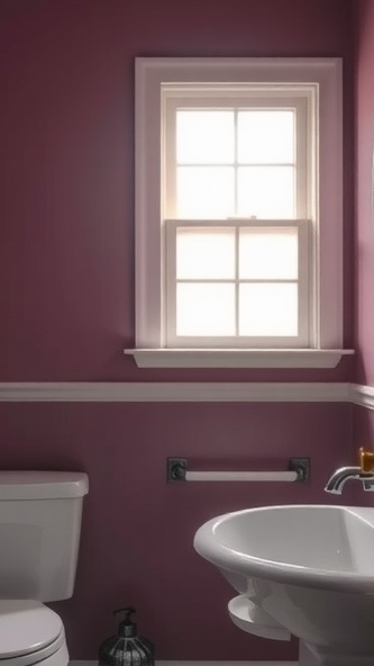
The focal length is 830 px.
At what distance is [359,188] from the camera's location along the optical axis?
2714 mm

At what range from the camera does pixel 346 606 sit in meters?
1.46

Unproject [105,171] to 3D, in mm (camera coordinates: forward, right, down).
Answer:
(2761, -276, -542)

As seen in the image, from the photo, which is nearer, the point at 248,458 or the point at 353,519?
the point at 353,519

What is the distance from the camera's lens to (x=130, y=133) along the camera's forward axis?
2763 mm

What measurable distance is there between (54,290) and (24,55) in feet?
2.61

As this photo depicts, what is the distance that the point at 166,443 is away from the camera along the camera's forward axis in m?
2.80

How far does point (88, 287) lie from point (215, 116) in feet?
2.41

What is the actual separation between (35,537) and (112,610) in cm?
43

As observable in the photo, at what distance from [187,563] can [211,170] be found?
1.33m

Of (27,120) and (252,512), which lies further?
(27,120)

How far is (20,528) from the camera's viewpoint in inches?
100

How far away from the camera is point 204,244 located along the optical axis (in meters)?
2.84

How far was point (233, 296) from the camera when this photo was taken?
2849 millimetres

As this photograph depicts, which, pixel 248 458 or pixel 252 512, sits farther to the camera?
pixel 248 458

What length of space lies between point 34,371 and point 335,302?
1034mm

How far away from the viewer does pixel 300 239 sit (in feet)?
9.35

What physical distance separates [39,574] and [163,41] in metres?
1.78

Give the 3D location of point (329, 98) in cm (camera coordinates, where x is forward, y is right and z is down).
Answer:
(279, 48, -78)

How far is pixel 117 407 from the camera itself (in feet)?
9.13

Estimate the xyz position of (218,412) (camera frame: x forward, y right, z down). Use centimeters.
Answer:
(280, 10, 26)
